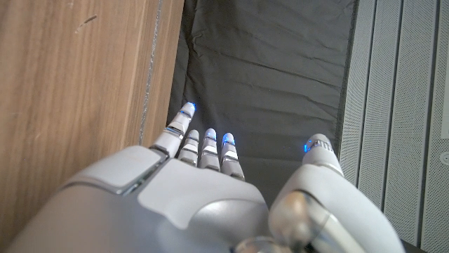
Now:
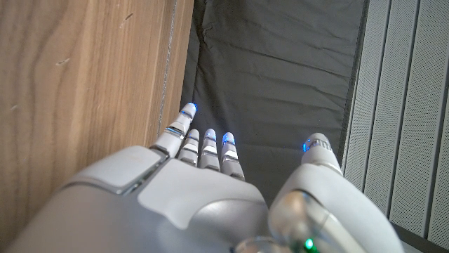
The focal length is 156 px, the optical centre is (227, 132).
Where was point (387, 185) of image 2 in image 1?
[379, 194]
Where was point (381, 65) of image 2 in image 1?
[368, 75]
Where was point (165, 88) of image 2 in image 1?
[147, 100]
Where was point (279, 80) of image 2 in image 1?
[271, 90]
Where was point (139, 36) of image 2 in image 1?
[109, 44]
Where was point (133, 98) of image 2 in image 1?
[100, 116]
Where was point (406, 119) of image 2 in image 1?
[395, 126]
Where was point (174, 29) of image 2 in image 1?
[158, 36]
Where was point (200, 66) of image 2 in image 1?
[190, 75]
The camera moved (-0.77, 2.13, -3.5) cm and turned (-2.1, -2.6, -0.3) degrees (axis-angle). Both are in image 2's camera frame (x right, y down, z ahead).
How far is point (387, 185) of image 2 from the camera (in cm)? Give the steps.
Same point in image 1: (379, 194)
Lens distortion: small, but non-square pixels can throw off triangulation
Depth by eye: about 114.7 cm
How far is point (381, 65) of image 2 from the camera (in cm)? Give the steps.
Same point in image 1: (368, 75)
Lens distortion: small, but non-square pixels can throw off triangulation
Depth by eye: about 134.9 cm
